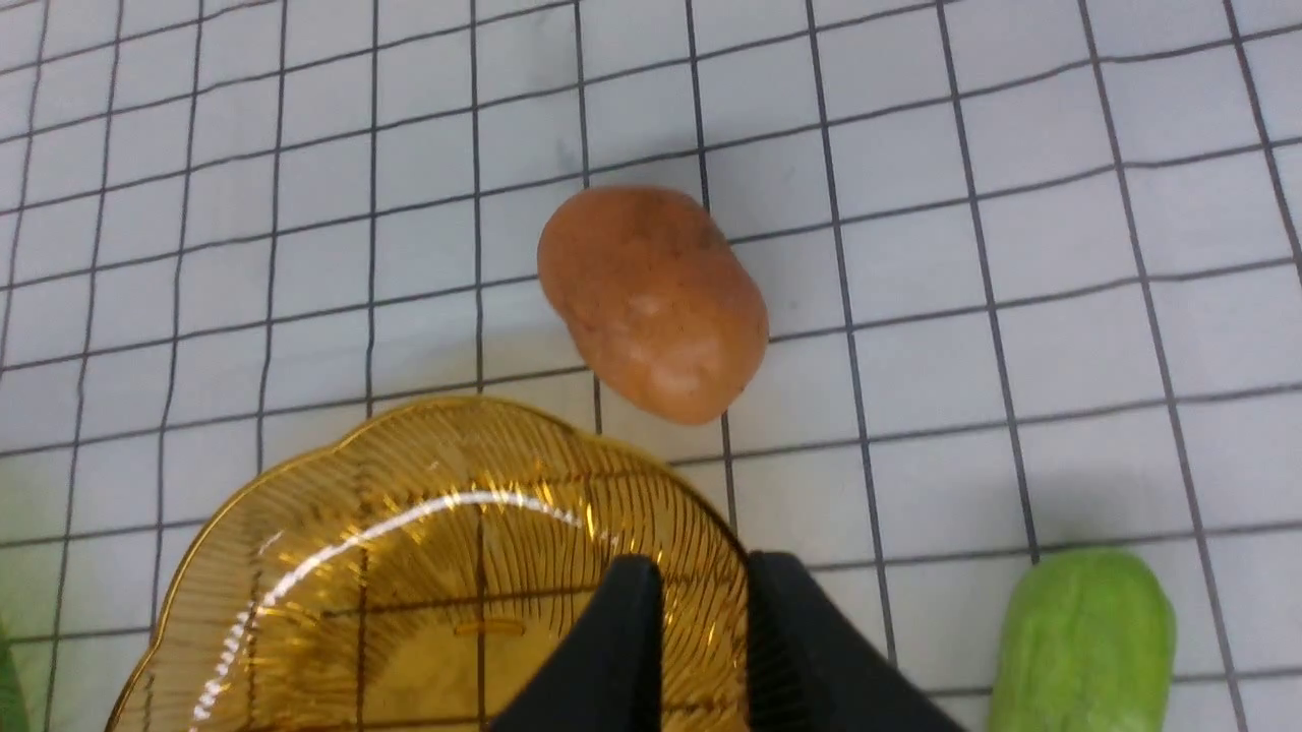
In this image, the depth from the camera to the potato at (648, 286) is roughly 28.8 cm.
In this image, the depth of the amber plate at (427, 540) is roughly 34.0 cm.
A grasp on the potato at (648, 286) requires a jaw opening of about 6.0 cm.
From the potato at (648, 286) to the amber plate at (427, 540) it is 13.2 cm.
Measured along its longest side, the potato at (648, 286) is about 8.7 cm.
